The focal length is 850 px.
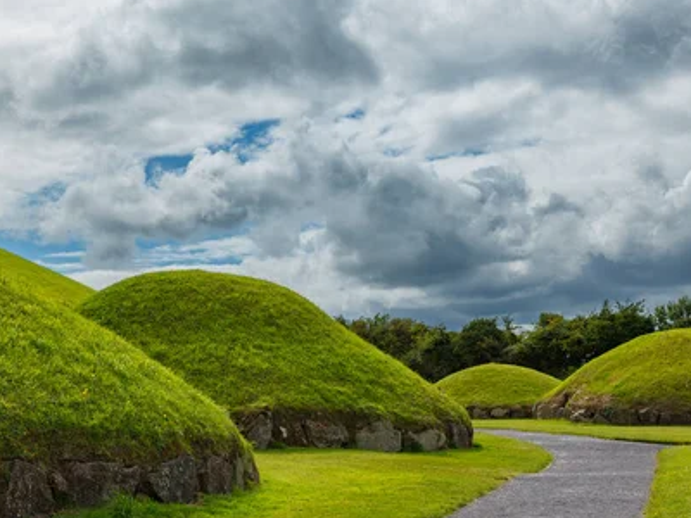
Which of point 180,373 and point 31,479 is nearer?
point 31,479

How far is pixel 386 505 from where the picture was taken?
20.1m

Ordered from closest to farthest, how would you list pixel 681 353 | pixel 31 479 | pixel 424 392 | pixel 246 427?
1. pixel 31 479
2. pixel 246 427
3. pixel 424 392
4. pixel 681 353

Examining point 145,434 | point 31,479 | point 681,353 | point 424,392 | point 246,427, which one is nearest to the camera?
point 31,479

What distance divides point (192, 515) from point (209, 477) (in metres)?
2.23

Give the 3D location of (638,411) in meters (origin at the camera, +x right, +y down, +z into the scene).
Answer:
(24.39, 12.75, 70.61)

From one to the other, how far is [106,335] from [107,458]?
25.6 ft

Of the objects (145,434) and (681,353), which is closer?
(145,434)

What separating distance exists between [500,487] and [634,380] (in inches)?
2141

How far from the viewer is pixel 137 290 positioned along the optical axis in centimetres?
5383

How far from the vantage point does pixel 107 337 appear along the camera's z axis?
25319 mm

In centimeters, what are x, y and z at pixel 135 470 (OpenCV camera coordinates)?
(-457, 462, 1847)

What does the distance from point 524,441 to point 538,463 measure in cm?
1467

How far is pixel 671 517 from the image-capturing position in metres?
17.7

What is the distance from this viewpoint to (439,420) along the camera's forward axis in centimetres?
4237

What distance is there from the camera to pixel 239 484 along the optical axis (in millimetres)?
22277

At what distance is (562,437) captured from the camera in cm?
5115

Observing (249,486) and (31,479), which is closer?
(31,479)

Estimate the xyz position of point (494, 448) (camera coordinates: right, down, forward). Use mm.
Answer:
(7486, 9488, 42431)

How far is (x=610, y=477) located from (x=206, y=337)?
26104 mm

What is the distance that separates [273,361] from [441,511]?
83.5 ft

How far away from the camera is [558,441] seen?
4773 centimetres

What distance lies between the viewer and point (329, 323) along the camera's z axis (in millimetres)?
52330
